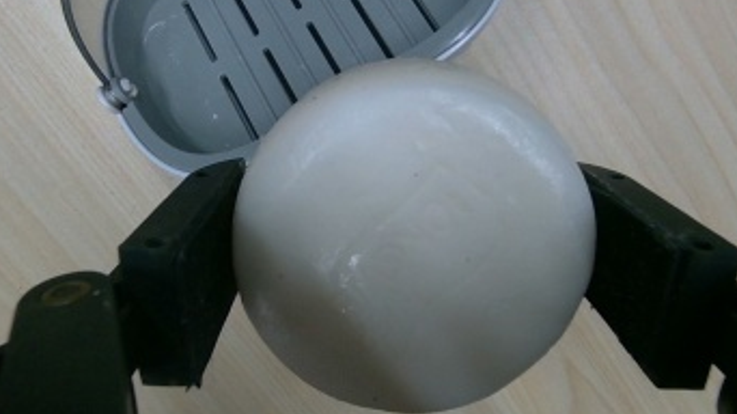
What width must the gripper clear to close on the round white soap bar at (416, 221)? 6.2 cm
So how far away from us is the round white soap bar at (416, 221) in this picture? 7.6 cm
